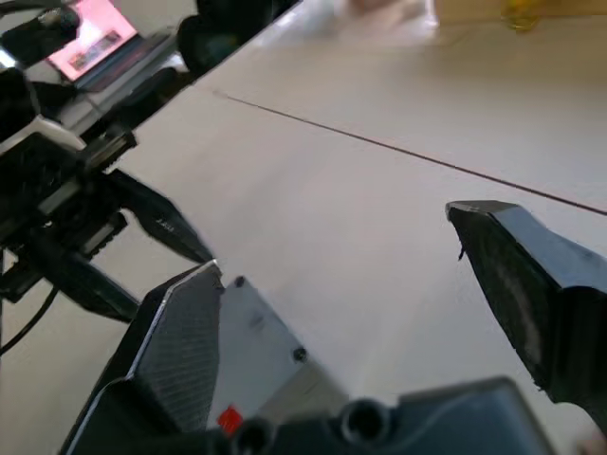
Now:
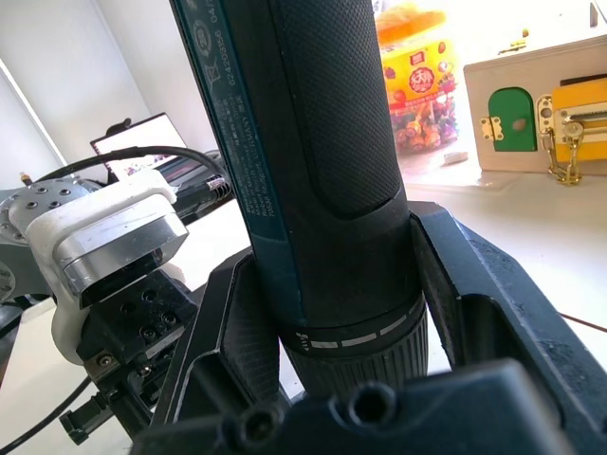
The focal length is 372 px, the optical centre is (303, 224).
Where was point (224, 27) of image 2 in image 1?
moved
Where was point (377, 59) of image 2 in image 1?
out of view
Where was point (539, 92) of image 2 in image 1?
out of view
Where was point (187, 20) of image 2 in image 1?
out of view
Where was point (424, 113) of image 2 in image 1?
out of view
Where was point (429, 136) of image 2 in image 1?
out of view
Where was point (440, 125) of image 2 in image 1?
out of view
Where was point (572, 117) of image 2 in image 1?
out of view
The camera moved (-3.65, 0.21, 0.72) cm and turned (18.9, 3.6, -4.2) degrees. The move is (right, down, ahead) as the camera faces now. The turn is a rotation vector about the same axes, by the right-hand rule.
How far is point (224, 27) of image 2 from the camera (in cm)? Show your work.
Same point in image 1: it moved, so can't triangulate
Estimated depth ≈ 5.9 cm
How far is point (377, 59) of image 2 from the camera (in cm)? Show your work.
Same point in image 1: out of view, so can't triangulate
Estimated depth ≈ 6.8 cm
